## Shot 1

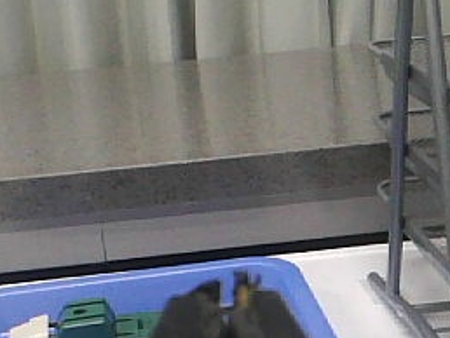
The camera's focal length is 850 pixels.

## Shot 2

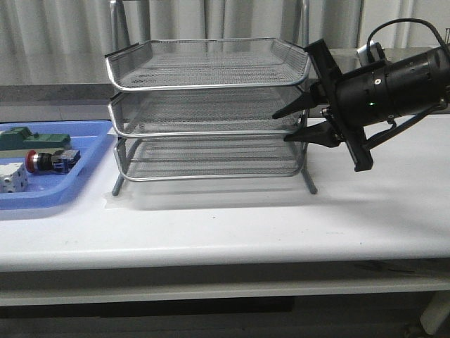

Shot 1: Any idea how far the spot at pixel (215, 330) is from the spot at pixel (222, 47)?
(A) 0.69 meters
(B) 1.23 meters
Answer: B
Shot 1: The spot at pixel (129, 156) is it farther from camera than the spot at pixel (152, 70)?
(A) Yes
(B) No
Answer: B
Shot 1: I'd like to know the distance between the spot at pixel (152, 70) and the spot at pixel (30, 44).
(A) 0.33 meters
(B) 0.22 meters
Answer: B
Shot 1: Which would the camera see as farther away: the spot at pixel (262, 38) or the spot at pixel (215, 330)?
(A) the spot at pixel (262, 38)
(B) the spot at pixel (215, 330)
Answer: A
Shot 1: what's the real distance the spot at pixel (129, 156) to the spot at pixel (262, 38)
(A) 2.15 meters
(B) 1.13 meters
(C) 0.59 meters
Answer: C
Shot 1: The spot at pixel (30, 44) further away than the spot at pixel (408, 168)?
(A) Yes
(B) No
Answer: A
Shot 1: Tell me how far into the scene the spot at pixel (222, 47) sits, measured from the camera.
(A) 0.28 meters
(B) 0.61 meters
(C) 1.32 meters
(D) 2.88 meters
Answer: C
